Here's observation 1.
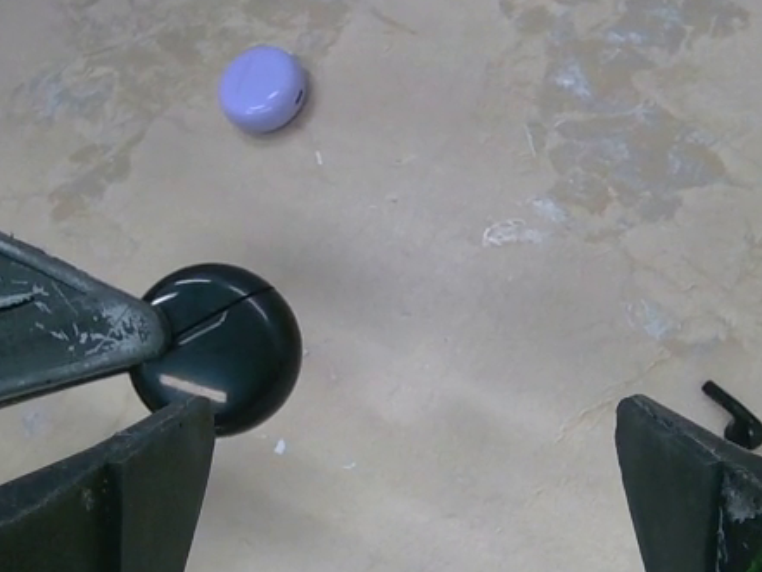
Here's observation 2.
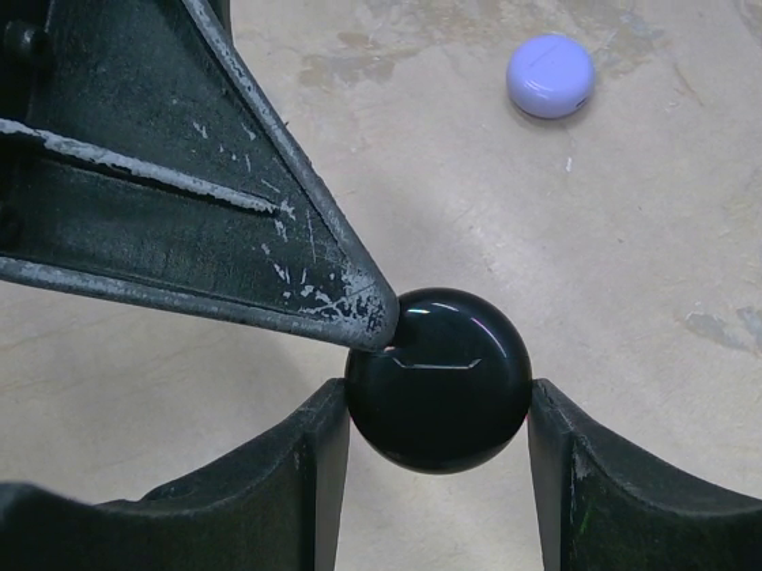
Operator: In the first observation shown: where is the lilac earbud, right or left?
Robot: left
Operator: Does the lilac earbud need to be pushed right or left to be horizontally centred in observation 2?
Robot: left
